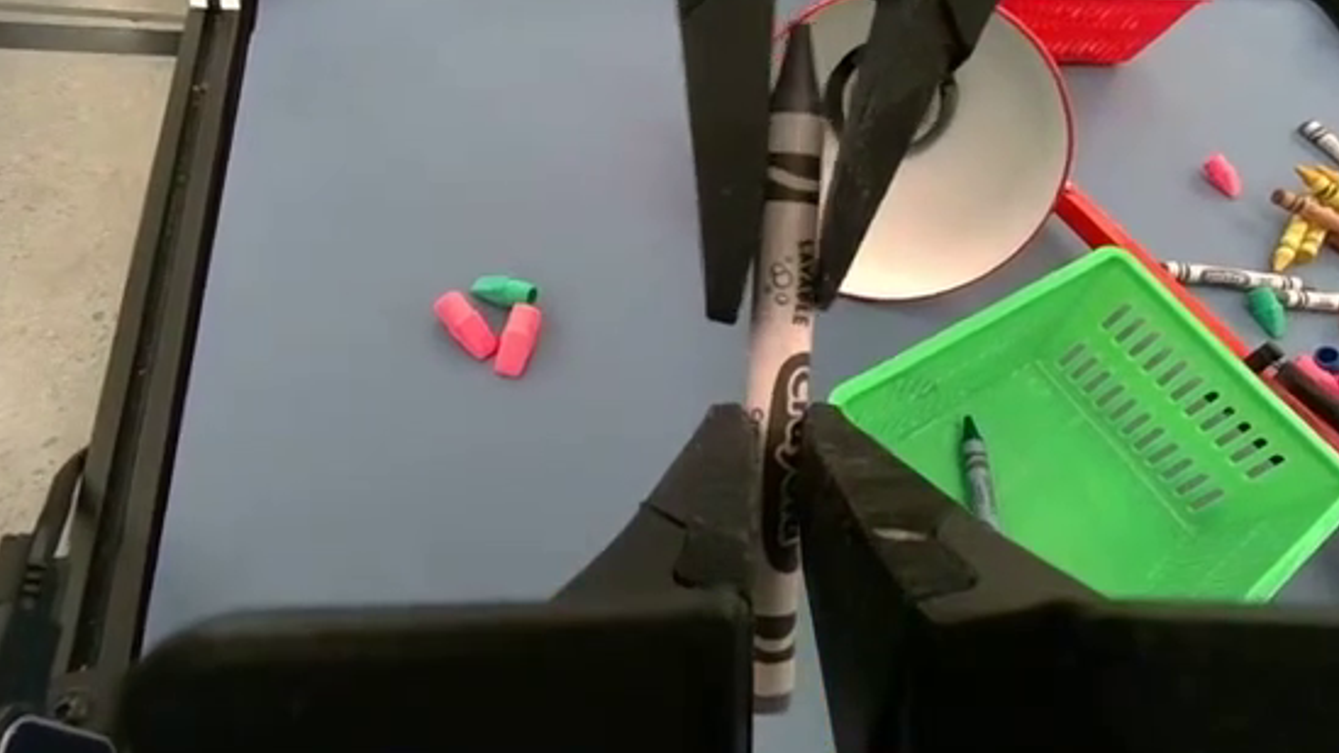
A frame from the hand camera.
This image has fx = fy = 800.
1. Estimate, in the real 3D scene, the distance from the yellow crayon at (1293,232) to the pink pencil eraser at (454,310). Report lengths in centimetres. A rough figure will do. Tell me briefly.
Close to 42 centimeters.
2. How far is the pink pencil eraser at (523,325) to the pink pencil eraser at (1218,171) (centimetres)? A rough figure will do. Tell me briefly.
My estimate is 39 centimeters.
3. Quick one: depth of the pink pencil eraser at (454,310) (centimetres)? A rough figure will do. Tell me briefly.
Its depth is about 27 centimeters.
